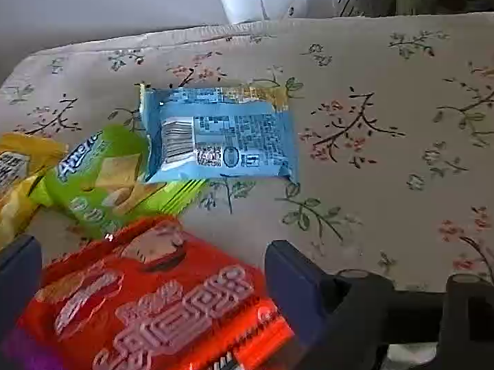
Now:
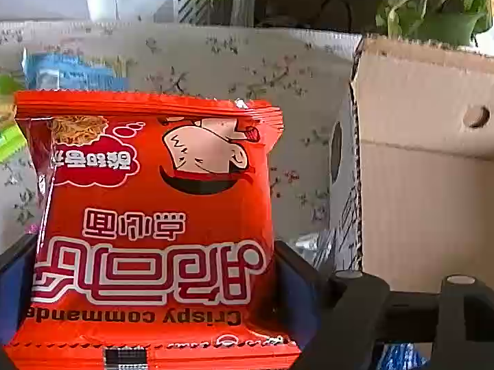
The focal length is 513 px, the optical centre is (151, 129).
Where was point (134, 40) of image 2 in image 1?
[293, 46]
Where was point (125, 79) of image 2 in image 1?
[289, 113]
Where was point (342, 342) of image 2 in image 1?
on the gripper
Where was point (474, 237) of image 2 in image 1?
out of view
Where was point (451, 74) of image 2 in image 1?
out of view
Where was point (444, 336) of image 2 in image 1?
on the gripper
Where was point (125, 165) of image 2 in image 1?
out of view
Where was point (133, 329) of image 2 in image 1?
out of view
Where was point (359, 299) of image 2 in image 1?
on the gripper
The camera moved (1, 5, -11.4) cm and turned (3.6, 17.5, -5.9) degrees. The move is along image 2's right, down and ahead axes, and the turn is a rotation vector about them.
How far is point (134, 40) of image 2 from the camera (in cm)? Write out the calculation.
Same point in image 1: (293, 46)
Lens distortion: small
With the camera's turn undone = (293, 46) rotated by (-3.6, -17.5, 5.9) degrees = (138, 88)
Disparity in y = 88 - 40 = 48 px
Pixels from centre = 88 - 129 = -41 px
Depth = (focal length × move down - pixels from centre × move ahead) / disparity = (513 × 5 - (-41) × (-11.4)) / 48 = (2565 - 467.4) / 48 = 2097.6 / 48 = 43.7 cm
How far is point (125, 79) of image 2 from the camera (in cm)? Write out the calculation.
Same point in image 1: (289, 113)
Lens distortion: small
With the camera's turn undone = (289, 113) rotated by (-3.6, -17.5, 5.9) degrees = (129, 151)
Disparity in y = 151 - 79 = 72 px
Pixels from centre = 151 - 129 = 22 px
Depth = (focal length × move down - pixels from centre × move ahead) / disparity = (513 × 5 - 22 × (-11.4)) / 72 = (2565 - (-250.8)) / 72 = 2815.8 / 72 = 39.1 cm
